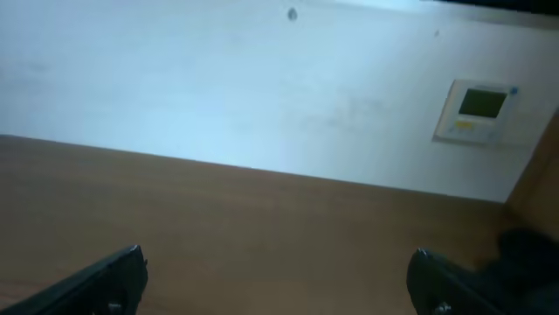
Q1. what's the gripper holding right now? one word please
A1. nothing

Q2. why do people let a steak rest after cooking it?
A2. so the juices stay in the meat

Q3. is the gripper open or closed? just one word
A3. open

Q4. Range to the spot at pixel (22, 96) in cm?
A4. 63.0 centimeters.

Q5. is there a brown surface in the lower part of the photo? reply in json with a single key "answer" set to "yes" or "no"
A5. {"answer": "yes"}

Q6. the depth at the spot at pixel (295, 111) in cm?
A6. 61.0 centimeters.

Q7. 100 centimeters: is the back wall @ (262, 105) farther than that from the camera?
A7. No.

